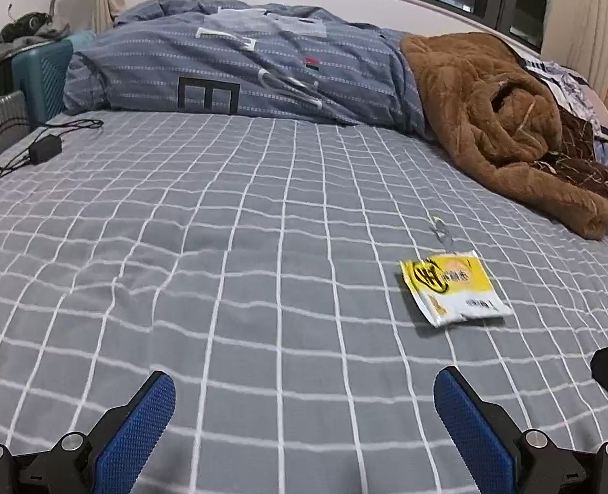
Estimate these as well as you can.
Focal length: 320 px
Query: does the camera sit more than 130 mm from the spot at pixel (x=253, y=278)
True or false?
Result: True.
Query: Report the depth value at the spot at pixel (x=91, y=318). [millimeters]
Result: The depth is 208 mm.
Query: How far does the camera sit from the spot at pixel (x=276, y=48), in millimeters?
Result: Looks like 678 mm.
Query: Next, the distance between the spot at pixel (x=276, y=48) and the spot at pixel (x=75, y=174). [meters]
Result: About 0.536 m, straight-line.
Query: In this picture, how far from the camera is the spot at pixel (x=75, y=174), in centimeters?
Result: The spot at pixel (x=75, y=174) sits about 40.8 cm away.
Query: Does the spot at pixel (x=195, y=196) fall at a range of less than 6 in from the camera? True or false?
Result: False.
